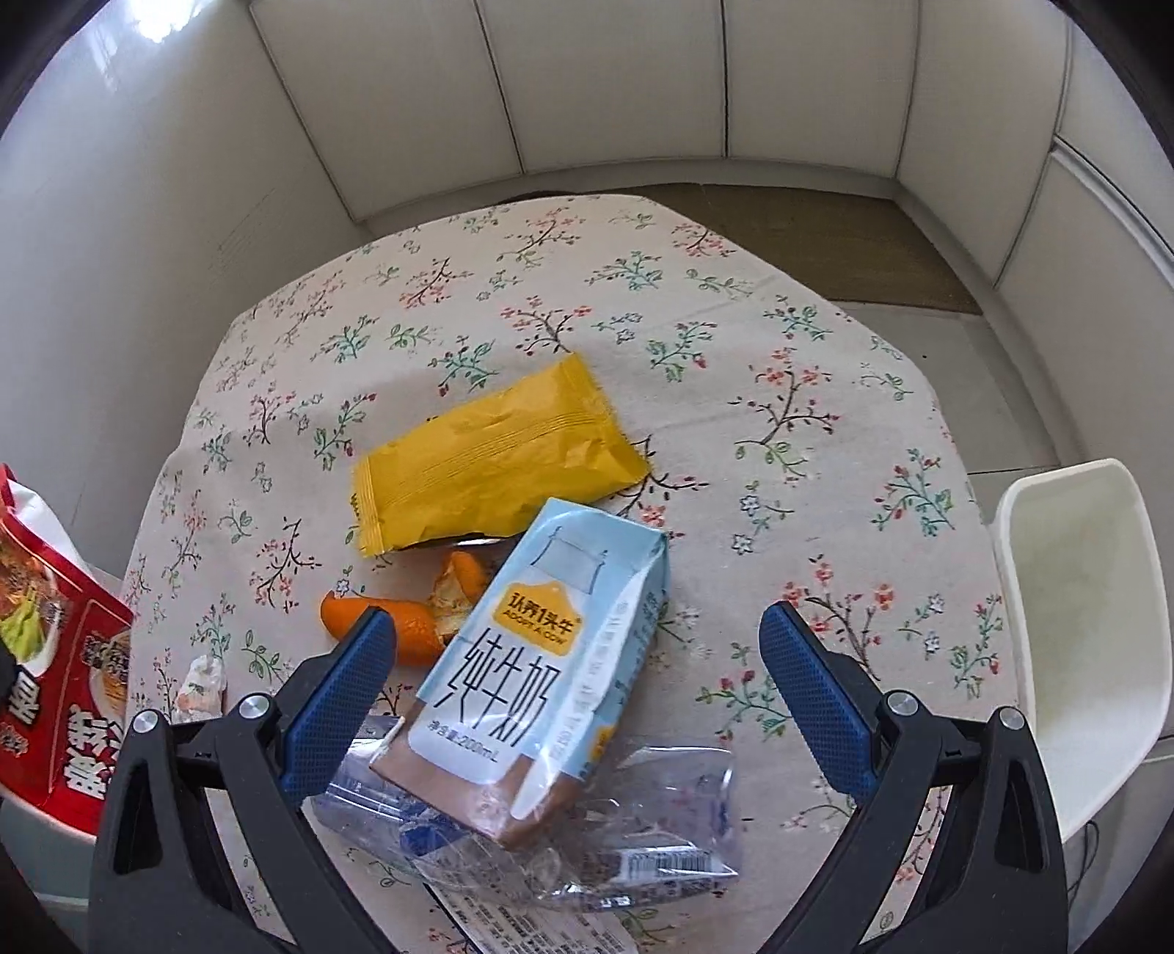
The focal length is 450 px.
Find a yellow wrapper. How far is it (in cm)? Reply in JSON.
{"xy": [478, 468], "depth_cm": 19.2}
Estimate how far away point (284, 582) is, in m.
0.210
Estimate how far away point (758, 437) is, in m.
0.204
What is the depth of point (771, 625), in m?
0.100
